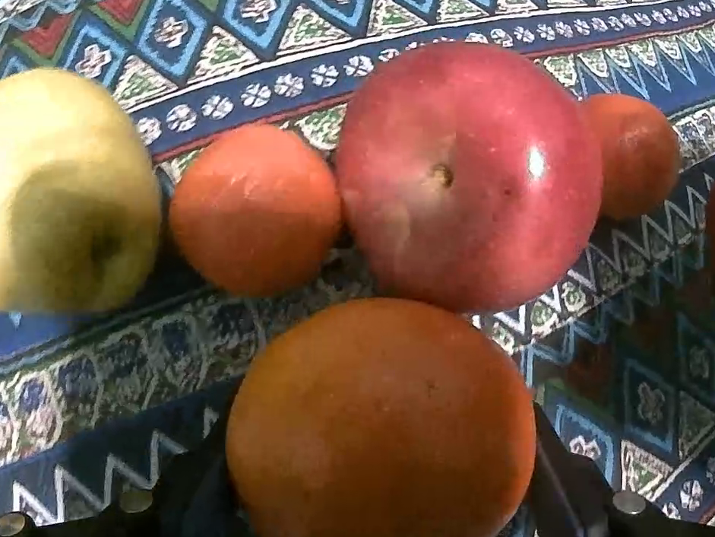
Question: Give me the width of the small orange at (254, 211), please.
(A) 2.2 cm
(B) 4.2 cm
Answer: B

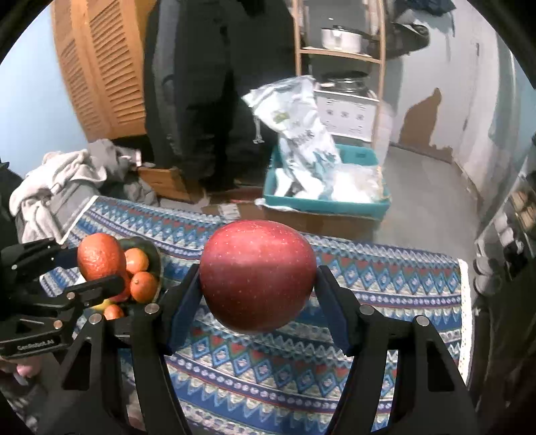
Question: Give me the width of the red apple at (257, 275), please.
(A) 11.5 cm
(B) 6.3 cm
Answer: B

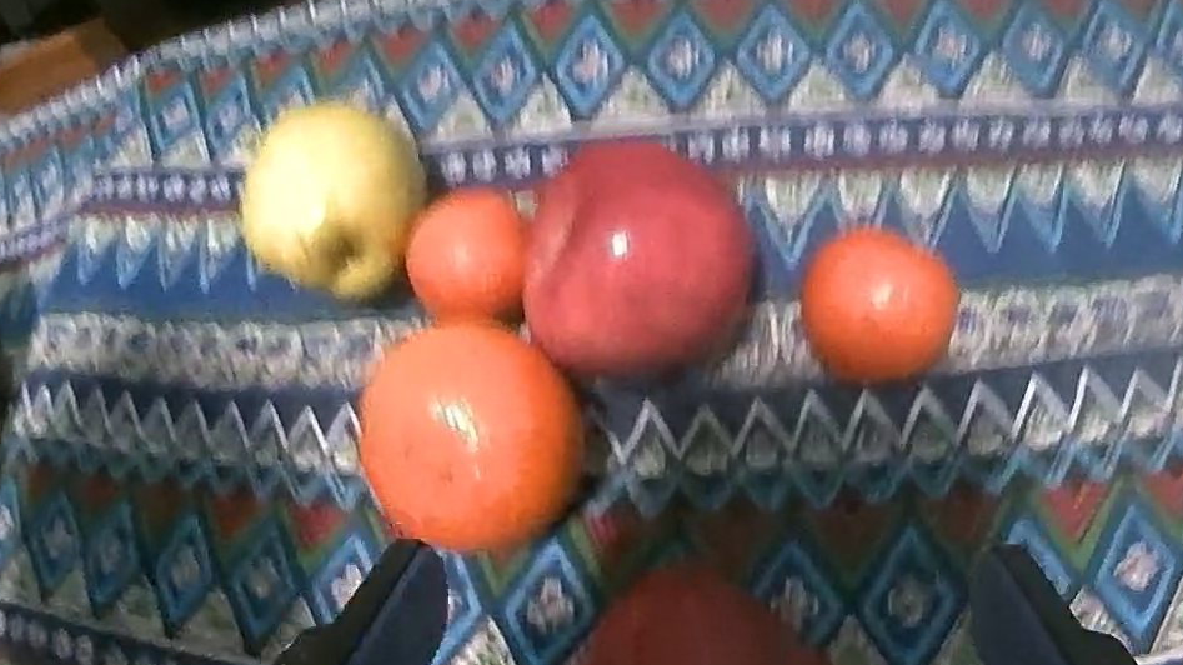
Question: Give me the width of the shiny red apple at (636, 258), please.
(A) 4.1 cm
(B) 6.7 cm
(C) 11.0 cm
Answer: B

